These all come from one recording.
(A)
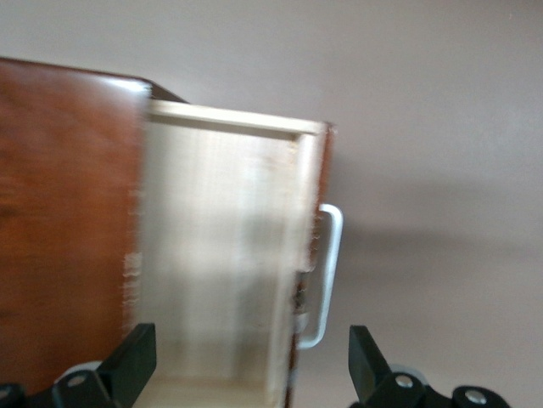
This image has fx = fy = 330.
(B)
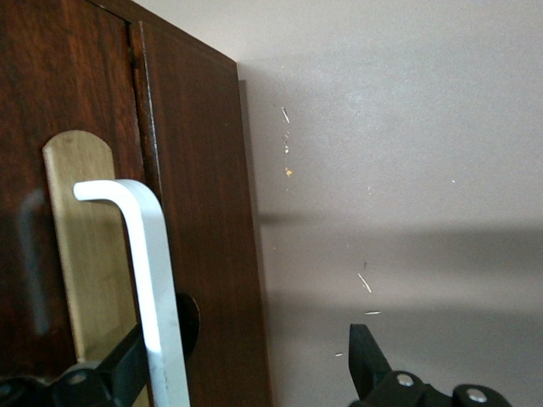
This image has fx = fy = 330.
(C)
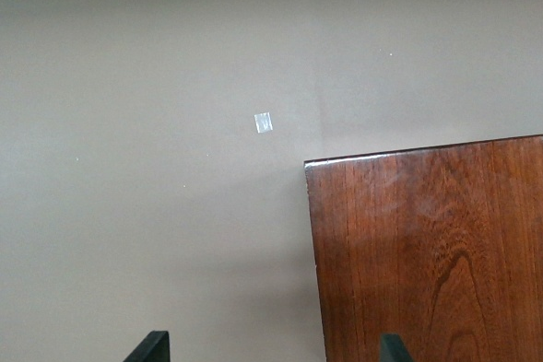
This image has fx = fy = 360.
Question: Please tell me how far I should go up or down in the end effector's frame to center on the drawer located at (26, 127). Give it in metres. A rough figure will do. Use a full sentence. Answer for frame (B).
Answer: In the gripper's frame, the drawer located at (26, 127)'s up/down displacement from the approach line is 0.09 metres up.

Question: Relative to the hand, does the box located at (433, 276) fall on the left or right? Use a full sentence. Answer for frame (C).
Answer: To bring the tool in line with the box located at (433, 276), nudge it right.

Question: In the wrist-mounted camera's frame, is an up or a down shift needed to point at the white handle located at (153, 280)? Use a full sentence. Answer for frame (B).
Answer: To point right at the white handle located at (153, 280), the image-frame shift for the gripper is up.

